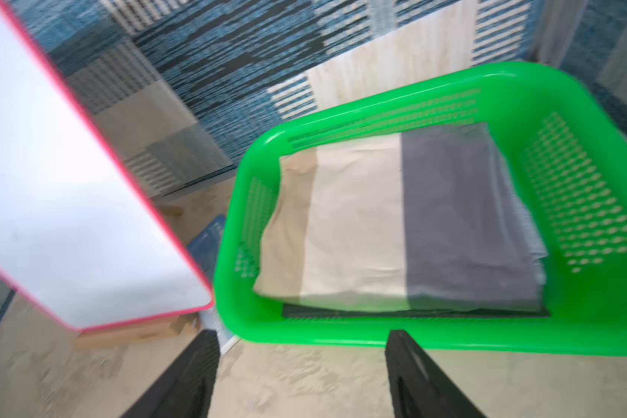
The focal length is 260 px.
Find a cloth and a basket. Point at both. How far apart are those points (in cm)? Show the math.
Cloth: pixel (400, 226), depth ~ 28.0 cm
Basket: pixel (591, 194), depth ~ 21.5 cm
Gap in the image plane ~ 14.0 cm
Depth gap = 28.0 - 21.5 = 6.5 cm
Straight-line distance = sqrt(gap in the image plane**2 + depth gap**2) = sqrt(14.0**2 + 6.5**2) = 15.4 cm
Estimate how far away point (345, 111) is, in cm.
34.1
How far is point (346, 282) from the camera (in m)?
0.268
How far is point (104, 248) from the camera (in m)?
0.292
